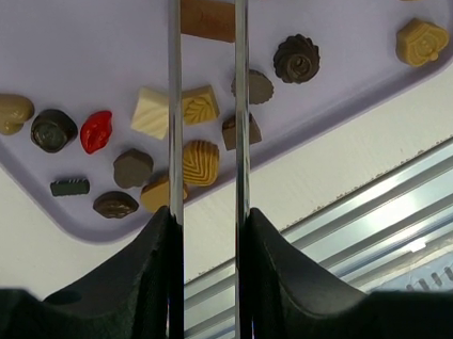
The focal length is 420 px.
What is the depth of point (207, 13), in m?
0.23
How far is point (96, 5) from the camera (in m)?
0.25
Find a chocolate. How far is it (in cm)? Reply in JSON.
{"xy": [297, 55], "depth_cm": 24.5}
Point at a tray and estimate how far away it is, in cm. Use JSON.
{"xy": [38, 4], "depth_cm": 25.0}
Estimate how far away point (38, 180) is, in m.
0.30
